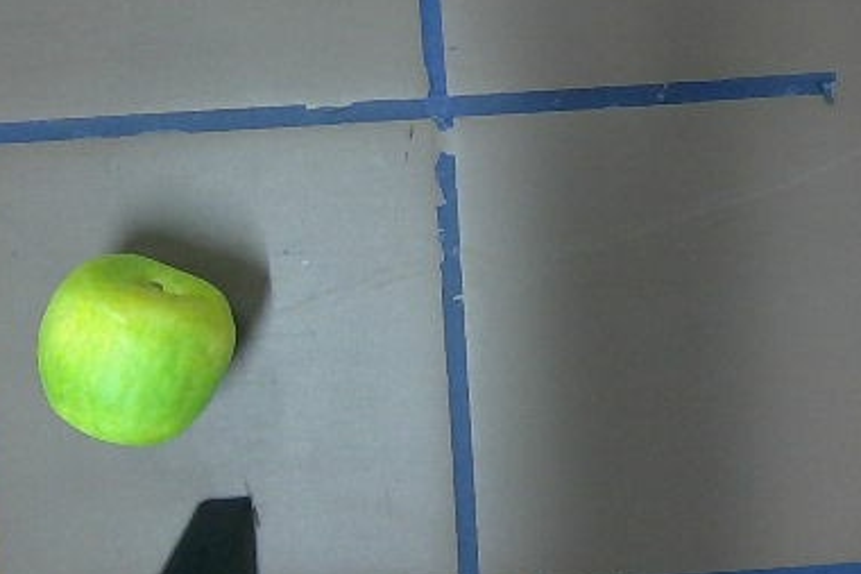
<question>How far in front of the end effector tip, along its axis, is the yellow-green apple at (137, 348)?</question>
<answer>Approx. 26.7 cm.</answer>
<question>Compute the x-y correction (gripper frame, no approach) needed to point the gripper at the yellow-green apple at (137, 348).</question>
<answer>Left: 16.0 cm, then down: 6.0 cm.</answer>
